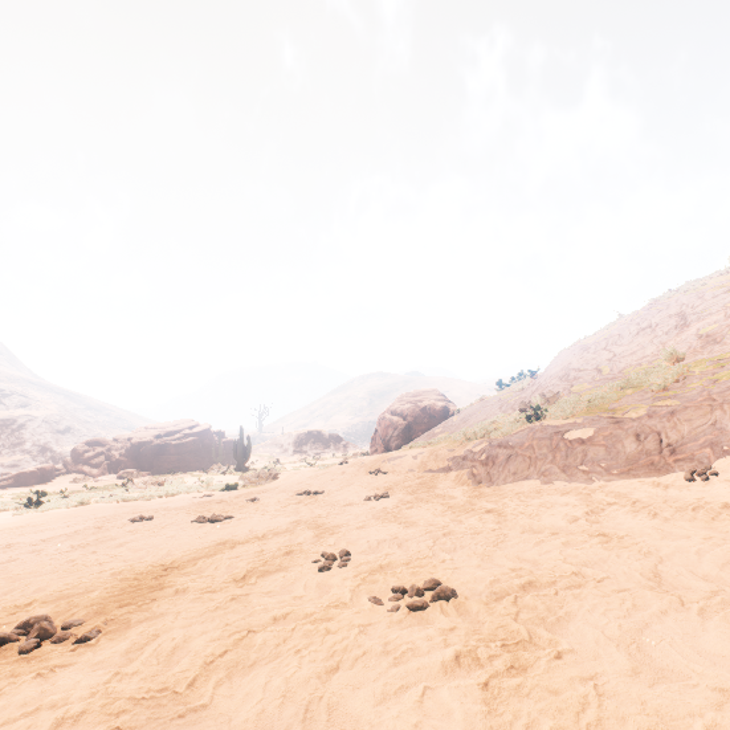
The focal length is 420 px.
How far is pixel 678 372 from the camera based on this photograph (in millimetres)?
8767

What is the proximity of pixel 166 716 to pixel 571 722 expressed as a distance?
1.88m

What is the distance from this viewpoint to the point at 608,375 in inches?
454

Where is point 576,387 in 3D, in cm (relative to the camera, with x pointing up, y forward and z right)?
(-68, 1203, 593)

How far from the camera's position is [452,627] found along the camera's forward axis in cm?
276

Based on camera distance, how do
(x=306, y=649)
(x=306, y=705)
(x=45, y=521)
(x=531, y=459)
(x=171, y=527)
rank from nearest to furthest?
(x=306, y=705)
(x=306, y=649)
(x=171, y=527)
(x=531, y=459)
(x=45, y=521)

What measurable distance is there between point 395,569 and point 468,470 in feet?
19.4

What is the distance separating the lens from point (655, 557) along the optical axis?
12.7ft

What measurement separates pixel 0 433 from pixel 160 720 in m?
75.2

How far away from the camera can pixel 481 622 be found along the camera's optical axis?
9.35 ft

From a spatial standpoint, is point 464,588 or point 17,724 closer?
point 17,724

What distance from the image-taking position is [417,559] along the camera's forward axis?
438 cm

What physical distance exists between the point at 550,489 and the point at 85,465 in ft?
129

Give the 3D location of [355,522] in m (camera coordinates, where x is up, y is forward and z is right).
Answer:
(-2.47, 6.51, -0.15)

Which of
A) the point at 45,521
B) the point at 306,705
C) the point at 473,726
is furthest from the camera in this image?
the point at 45,521

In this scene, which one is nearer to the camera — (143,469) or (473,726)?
(473,726)

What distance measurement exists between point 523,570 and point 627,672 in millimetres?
1732

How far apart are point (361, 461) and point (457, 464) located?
3.79 meters

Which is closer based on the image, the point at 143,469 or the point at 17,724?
the point at 17,724

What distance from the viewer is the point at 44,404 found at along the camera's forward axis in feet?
233

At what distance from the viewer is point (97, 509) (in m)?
11.8

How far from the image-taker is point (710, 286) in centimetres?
1257

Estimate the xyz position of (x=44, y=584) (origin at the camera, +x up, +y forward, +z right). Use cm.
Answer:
(-243, 449, -352)
